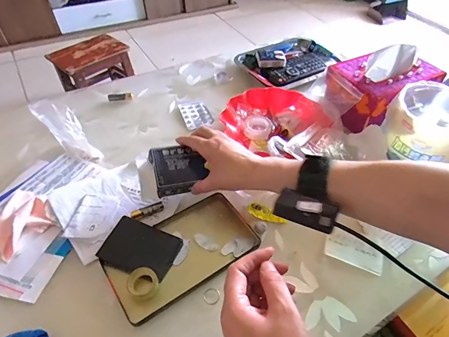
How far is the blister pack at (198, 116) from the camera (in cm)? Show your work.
Edge pixels: (182, 102), (194, 130)
Actual size ≈ 6.2 cm
Size in the image = √((194 - 182)² + (130 - 102)²) = 30 px
Focal length ≈ 320 px
Depth = focal length × actual size / size in the image = 320 × 6.2 / 30 = 66.1 cm
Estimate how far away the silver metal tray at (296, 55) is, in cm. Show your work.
Edge pixels: (234, 58), (339, 60)
Actual size ≈ 26.5 cm
Size in the image = √((339 - 234)² + (60 - 58)²) = 105 px
Depth = focal length × actual size / size in the image = 320 × 26.5 / 105 = 80.8 cm
